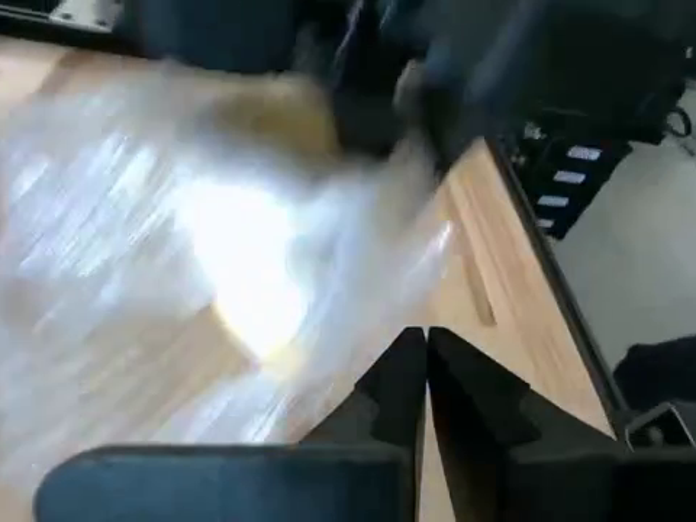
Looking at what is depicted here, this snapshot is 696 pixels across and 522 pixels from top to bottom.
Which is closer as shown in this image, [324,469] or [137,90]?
[324,469]

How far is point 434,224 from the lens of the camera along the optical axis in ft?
1.390

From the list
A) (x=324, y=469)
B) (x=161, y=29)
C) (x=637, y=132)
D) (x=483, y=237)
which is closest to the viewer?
(x=324, y=469)

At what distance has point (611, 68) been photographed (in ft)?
0.414

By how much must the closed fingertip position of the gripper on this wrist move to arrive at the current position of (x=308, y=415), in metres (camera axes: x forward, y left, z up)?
(0.168, 0.041, -0.070)

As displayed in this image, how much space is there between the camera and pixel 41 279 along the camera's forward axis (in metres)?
0.307

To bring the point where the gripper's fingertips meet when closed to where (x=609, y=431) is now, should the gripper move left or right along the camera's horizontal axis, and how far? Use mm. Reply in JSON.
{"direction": "right", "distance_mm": 162}

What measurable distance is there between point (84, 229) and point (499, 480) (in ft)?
1.145

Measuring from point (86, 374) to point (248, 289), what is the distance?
107 mm

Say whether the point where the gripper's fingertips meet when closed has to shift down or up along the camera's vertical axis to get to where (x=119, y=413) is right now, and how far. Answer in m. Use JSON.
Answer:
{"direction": "down", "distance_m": 0.062}

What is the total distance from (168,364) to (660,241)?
6.284 feet

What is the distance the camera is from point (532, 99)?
127mm

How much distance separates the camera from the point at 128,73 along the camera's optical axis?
0.481 meters

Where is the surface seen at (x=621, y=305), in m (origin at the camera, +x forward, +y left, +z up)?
(1.416, -0.866, -0.140)

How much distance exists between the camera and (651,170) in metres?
2.059

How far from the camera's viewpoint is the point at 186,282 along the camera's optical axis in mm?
326

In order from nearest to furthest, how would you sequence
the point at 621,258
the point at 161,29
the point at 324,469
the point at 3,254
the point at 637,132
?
the point at 324,469 < the point at 161,29 < the point at 3,254 < the point at 637,132 < the point at 621,258

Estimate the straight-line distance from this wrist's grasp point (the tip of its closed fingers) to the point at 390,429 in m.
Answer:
0.050

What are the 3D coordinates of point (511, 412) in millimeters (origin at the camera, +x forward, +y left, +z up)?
(64, -23, -21)

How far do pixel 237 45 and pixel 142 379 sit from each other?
0.673 ft

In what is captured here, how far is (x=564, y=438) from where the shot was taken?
0.057m

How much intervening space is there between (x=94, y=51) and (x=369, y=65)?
0.447m

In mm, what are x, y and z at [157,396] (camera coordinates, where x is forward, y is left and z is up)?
(270, 106, -76)

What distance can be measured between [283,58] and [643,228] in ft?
6.415

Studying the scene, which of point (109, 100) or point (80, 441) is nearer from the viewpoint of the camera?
point (80, 441)

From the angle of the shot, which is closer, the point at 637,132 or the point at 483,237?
the point at 483,237

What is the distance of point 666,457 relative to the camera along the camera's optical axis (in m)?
0.033
